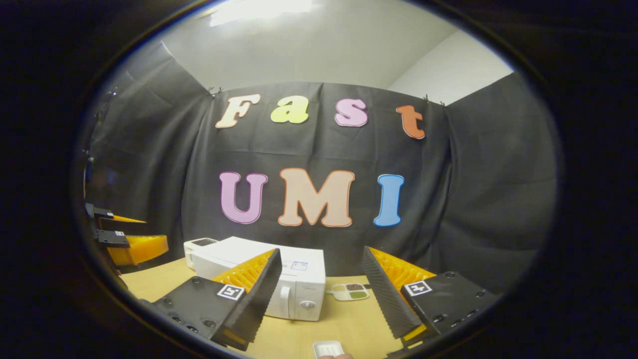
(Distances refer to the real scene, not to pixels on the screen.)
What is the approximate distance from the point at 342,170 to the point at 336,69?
1.915 meters

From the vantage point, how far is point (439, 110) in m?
0.906

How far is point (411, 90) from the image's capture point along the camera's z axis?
1.427 m

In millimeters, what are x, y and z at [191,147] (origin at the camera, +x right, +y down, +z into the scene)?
(-855, -267, 765)

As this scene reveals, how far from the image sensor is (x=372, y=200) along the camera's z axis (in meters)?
0.804

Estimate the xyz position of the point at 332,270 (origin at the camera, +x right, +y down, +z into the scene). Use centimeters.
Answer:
(6.6, 54.2, 74.3)

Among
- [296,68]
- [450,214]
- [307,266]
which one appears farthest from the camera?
[296,68]

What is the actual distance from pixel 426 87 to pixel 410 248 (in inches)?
71.32

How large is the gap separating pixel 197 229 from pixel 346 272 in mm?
932

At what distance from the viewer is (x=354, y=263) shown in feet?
2.478

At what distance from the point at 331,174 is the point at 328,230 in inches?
12.68

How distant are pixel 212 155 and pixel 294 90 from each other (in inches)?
28.73

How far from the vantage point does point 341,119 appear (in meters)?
0.880

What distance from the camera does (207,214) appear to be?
754 millimetres

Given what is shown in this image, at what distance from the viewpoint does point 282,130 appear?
86.5 cm

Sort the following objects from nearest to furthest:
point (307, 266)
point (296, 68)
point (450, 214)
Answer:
point (307, 266), point (450, 214), point (296, 68)

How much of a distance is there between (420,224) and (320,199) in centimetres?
63.3

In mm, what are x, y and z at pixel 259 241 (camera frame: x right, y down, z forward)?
(-326, 351, 754)

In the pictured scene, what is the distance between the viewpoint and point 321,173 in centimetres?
81.0

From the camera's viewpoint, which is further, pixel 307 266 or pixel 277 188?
pixel 277 188

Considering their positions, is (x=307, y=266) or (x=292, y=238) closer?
(x=307, y=266)

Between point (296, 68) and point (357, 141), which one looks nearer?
point (357, 141)

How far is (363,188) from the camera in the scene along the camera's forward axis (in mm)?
808
